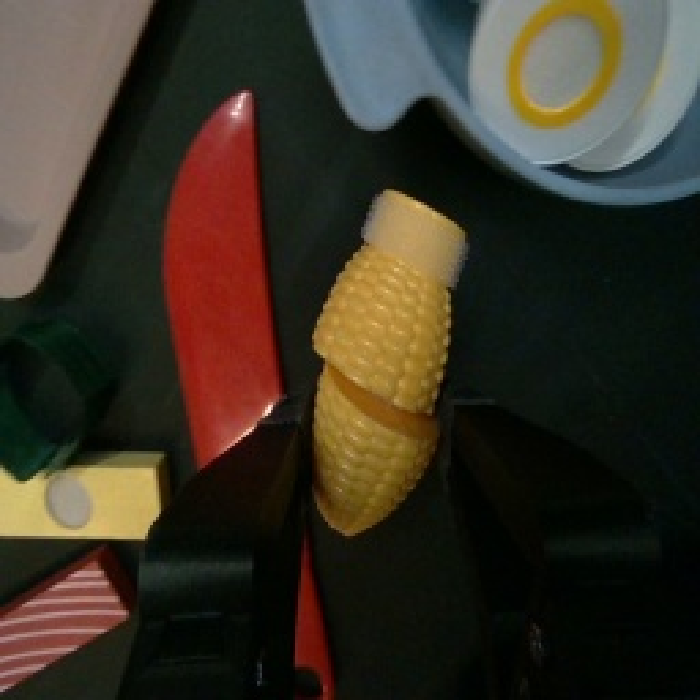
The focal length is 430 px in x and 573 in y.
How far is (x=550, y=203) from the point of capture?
153mm

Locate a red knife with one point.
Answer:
(220,302)

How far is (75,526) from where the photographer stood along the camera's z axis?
16.8 centimetres

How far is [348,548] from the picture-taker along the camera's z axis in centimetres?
18.1

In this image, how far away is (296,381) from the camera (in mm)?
164

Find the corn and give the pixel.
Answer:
(381,343)

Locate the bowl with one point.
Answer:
(493,151)
